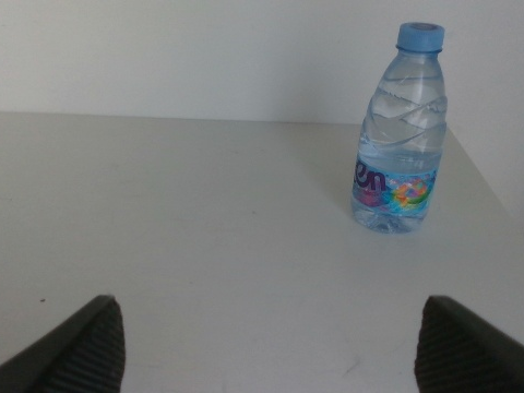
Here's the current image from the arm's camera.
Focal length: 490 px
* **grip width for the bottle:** 6.2 centimetres.
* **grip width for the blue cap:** 3.0 centimetres.
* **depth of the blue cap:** 34.5 centimetres.
